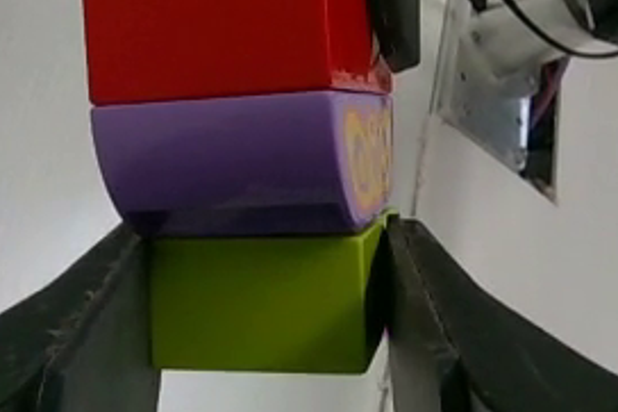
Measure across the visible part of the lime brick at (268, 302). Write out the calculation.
Physical size ~ 1.9 cm
Edge pixels: (268, 240), (268, 372)
Apparent size = 372 - 240 = 132 px
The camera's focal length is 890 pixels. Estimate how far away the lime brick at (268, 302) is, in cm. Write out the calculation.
Distance = focal length * physical size / apparent size = 890 * 1.9 / 132 = 12.8 cm
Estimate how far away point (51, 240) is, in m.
0.381
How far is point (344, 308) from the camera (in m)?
0.121
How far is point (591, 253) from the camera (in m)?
0.653
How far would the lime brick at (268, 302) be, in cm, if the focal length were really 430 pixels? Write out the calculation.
Distance = focal length * physical size / apparent size = 430 * 1.9 / 132 = 6.2 cm
